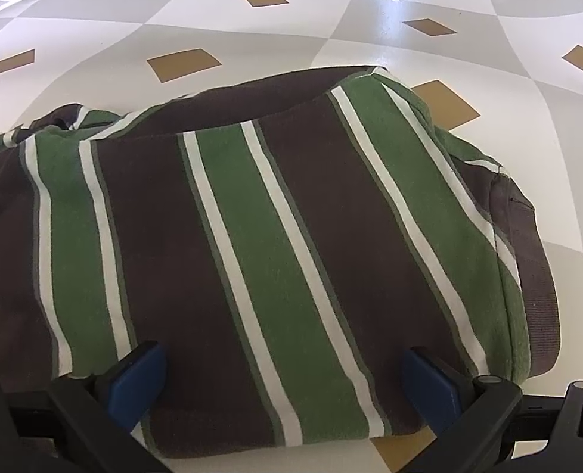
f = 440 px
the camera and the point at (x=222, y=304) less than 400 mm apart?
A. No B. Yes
B
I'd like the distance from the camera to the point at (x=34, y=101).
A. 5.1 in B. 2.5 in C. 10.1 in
C
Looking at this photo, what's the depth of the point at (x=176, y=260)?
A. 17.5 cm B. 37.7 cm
A
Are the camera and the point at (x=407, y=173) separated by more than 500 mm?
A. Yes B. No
B
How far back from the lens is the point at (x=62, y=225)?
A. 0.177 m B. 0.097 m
A
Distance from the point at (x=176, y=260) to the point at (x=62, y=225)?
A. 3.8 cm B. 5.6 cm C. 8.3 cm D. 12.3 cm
B
